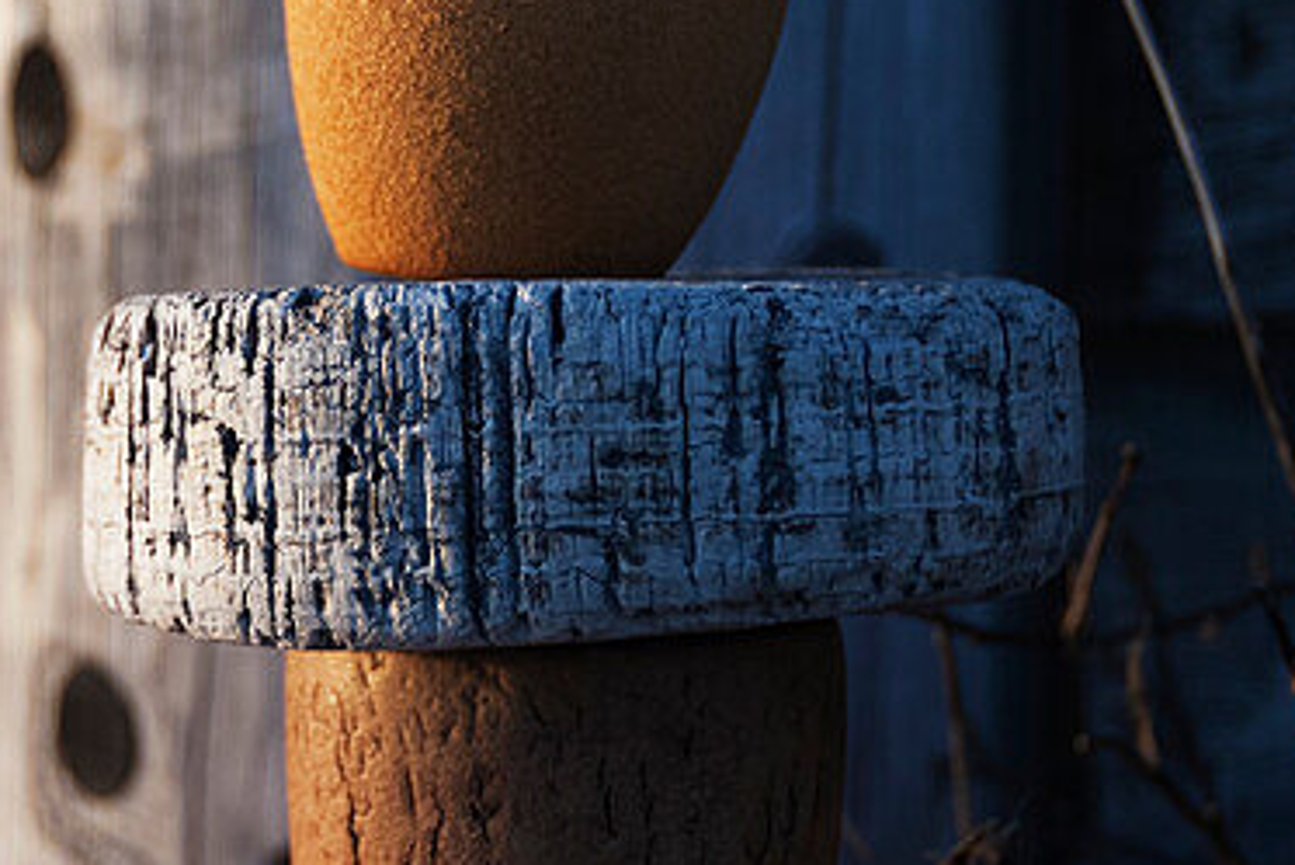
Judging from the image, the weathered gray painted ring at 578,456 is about 150 millimetres long.
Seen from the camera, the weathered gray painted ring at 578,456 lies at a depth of 562 millimetres.
